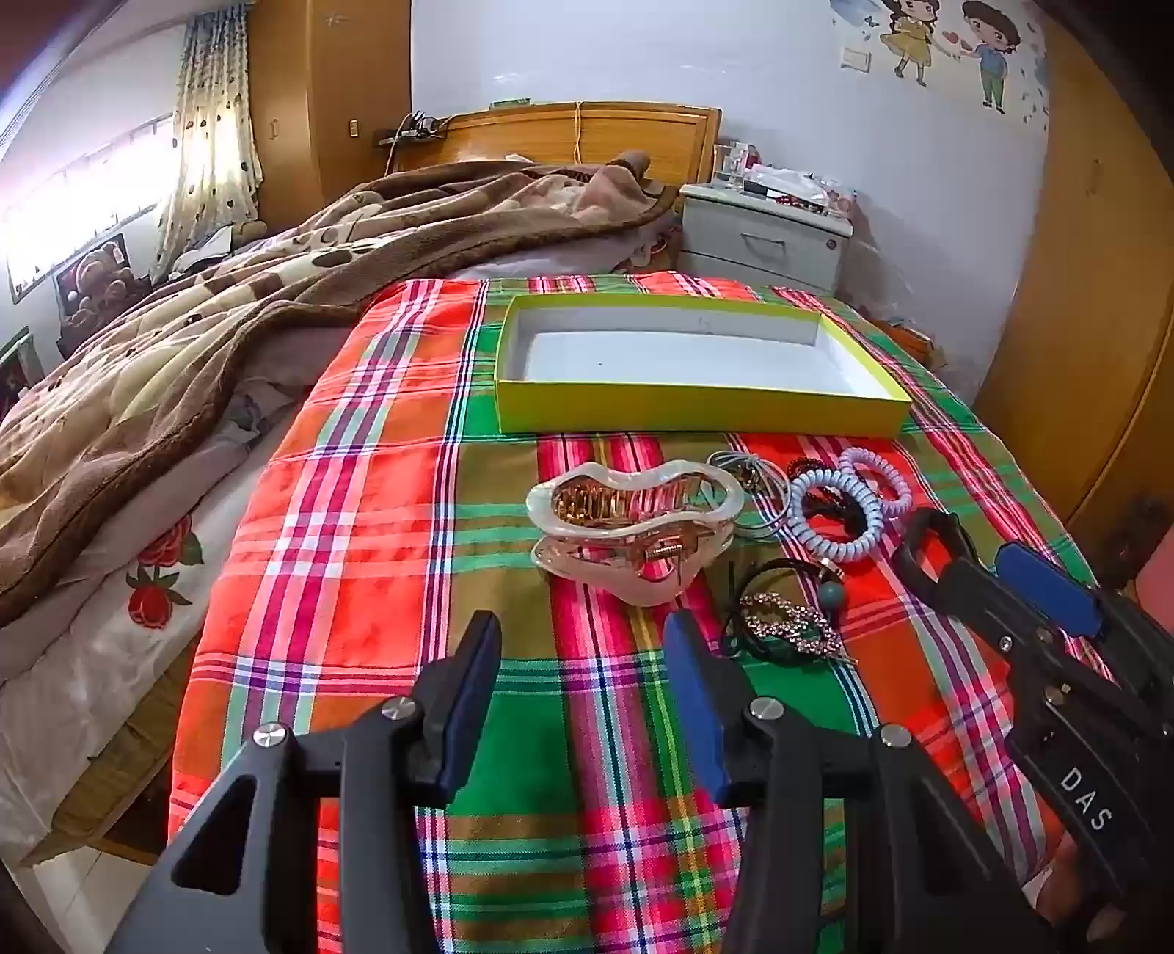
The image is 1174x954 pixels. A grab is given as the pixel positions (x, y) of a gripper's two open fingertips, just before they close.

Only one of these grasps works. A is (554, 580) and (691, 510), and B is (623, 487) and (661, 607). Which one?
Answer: B

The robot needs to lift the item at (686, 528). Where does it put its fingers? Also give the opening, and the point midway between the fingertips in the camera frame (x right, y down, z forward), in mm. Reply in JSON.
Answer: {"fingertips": [[646, 467], [666, 630]], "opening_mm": 89, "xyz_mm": [32, 14, 189]}

